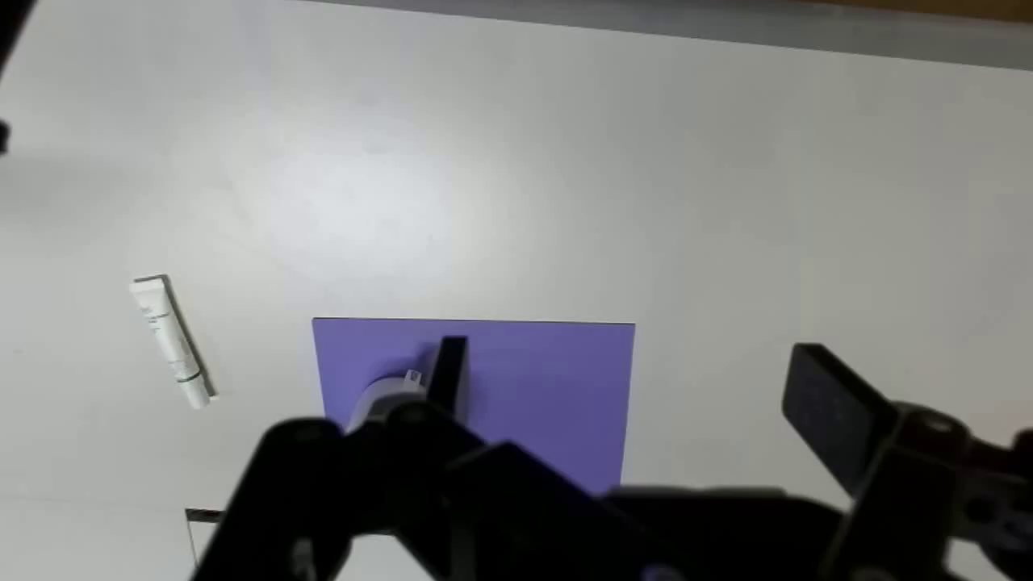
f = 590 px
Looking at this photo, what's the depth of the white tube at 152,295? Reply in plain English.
The z-distance from the camera to the white tube at 152,295 is 57 centimeters.
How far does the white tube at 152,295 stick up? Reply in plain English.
The white tube at 152,295 rises 2 centimeters from the table.
